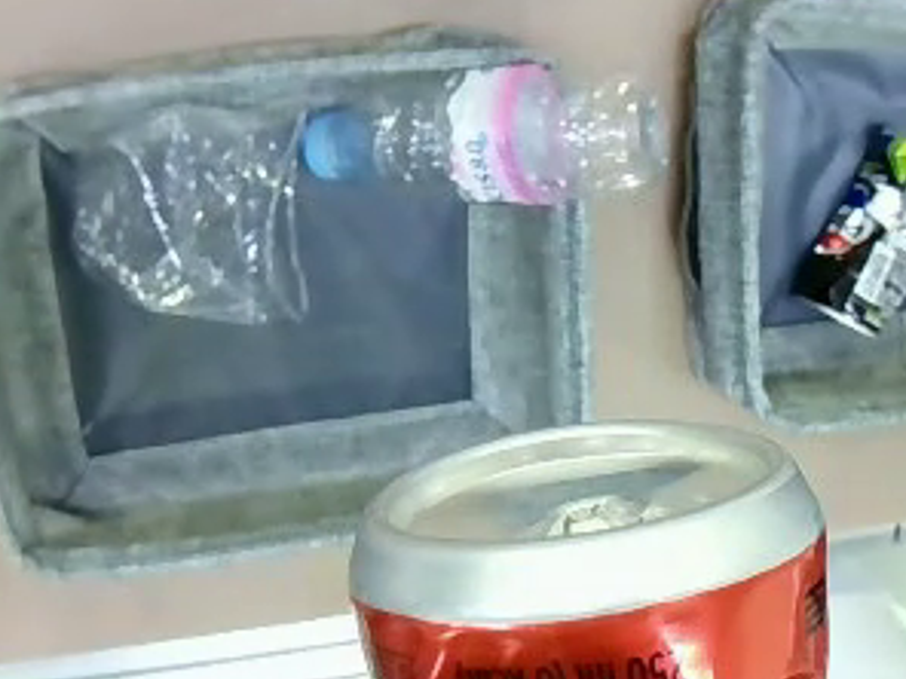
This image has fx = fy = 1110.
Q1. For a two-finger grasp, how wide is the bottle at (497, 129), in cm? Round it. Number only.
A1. 5

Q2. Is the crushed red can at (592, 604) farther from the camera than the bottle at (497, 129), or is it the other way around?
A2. bottle

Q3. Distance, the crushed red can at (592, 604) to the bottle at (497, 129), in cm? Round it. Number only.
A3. 37

